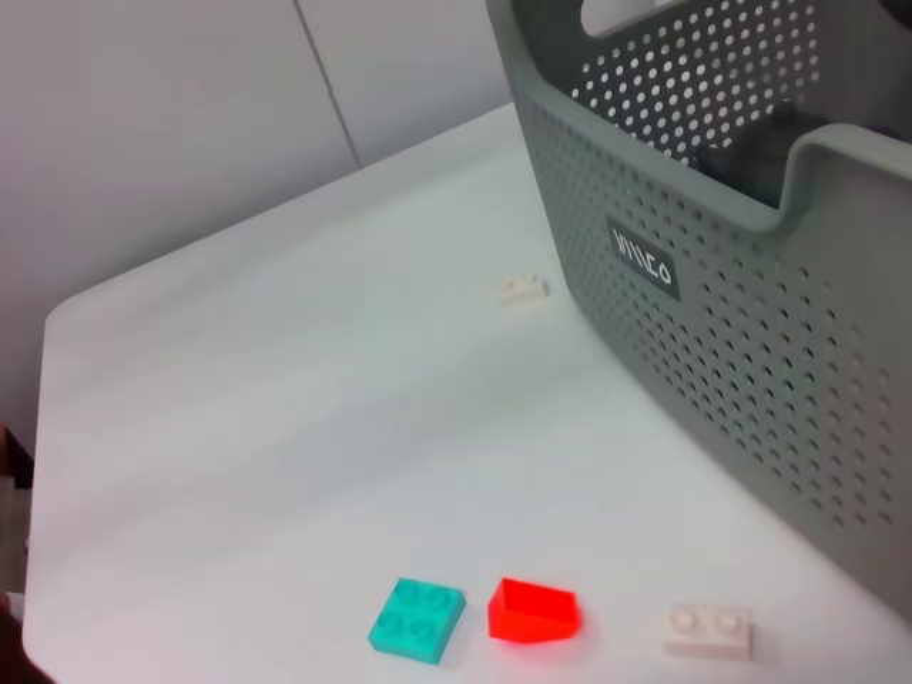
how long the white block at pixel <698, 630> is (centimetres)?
That's around 3.1 centimetres.

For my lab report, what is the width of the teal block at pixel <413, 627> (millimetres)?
That'd be about 32 millimetres.

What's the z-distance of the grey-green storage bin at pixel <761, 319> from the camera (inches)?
Estimated at 11.4 inches.

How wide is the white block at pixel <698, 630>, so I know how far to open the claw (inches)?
The white block at pixel <698, 630>: about 0.7 inches.

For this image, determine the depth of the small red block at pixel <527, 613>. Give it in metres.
The depth is 0.344 metres.

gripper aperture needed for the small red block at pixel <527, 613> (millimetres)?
Something like 23 millimetres.

